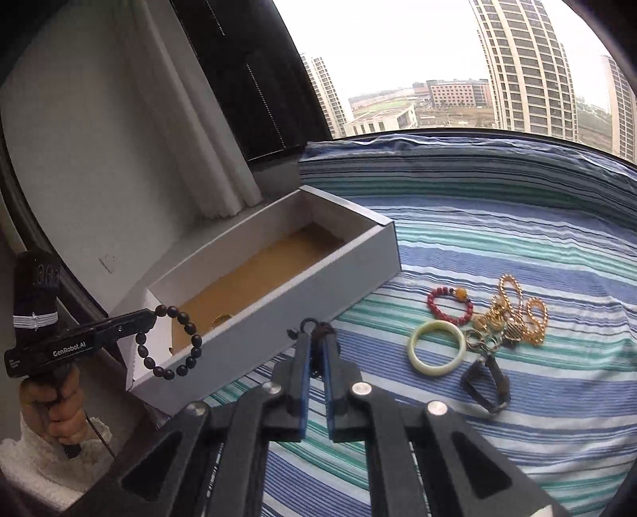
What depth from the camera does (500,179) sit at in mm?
423

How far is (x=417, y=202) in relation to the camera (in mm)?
551

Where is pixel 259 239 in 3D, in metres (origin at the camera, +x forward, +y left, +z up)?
(0.598, 0.140, 0.088)

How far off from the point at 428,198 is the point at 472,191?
120mm

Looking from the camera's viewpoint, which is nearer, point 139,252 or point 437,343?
point 437,343

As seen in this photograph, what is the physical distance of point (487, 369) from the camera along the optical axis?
23.3cm

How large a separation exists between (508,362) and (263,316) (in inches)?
13.16

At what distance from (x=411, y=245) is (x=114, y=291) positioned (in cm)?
114.6

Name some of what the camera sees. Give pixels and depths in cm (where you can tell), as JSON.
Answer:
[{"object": "black watch", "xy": [488, 384], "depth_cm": 21.9}, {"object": "black round-bead bracelet", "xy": [169, 342]}]

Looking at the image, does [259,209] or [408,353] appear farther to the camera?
[259,209]

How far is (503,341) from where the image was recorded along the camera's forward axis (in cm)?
24.7

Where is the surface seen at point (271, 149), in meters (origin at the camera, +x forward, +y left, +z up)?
(0.943, 0.191, 0.536)

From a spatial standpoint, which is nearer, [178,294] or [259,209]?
[178,294]

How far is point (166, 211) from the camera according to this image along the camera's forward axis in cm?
95.9

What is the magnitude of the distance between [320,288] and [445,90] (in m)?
0.68

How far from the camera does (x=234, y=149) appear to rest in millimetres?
800

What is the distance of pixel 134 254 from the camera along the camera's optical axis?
870mm

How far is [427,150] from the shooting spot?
0.50m
